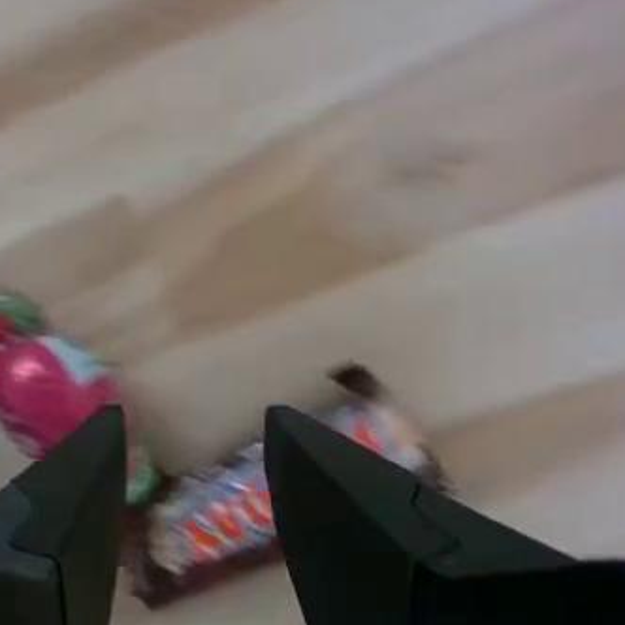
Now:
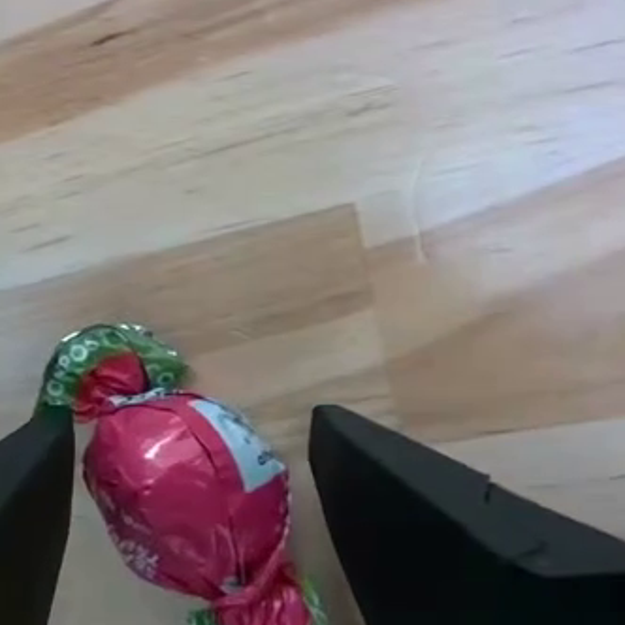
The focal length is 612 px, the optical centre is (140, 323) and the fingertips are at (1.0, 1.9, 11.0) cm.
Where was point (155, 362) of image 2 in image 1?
[18, 318]
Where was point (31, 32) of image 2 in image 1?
out of view
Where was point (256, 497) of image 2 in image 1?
[90, 391]
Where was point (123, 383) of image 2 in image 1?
[0, 335]
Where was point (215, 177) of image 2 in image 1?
[33, 190]
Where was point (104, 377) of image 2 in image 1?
out of view
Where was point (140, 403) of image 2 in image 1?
[12, 346]
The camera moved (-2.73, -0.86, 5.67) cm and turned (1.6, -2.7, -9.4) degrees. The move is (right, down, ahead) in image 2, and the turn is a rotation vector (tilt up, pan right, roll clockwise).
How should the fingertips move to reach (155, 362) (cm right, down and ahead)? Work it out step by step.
Same point in image 1: (18, 318)
Lens distortion: small
Corrected for the turn = (18, 318) rotated by (-1.6, 2.7, 9.4) degrees = (49, 318)
Parallax in x = 49 − 155 = -106 px
Pixels from centre = 49 − 140 = -91 px
Depth = (focal length × move right − pixels from centre × move ahead) ÷ parallax = (612 × (-2.73) − (-91) × 5.67) ÷ (-106) = (-1670.76 − (-515.97)) ÷ (-106) = -1154.79 ÷ (-106) = 10.9 cm
Right of the camera = (x − centre x) × depth ÷ focal length = (155 − 140) × 10.9 ÷ 612 = 0.3 cm
Down from the camera = (y − centre y) × depth ÷ focal length = (362 − 323) × 10.9 ÷ 612 = 0.7 cm
Offset = (right, down, depth) − fingertips = (0.3, 0.7, 10.9) − (1.0, 1.9, 11.0) = (-0.7, -1.2, -0.1) cm
Is that point where the fingertips would close? maybe
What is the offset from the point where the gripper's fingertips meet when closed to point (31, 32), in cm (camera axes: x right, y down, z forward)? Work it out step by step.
Same point in image 1: out of view, so can't triangulate
Depth ≈ 10.7 cm
Right of the camera = (x − centre x) × depth ÷ focal length = (31 − 140) × 10.7 ÷ 612 = -1.9 cm
Down from the camera = (y − centre y) × depth ÷ focal length = (32 − 323) × 10.7 ÷ 612 = -5.1 cm
Offset = (right, down, depth) − fingertips = (-1.9, -5.1, 10.7) − (1.0, 1.9, 11.0) = (-2.9, -7.0, -0.3) cm
Is that point where the fingertips would close? no
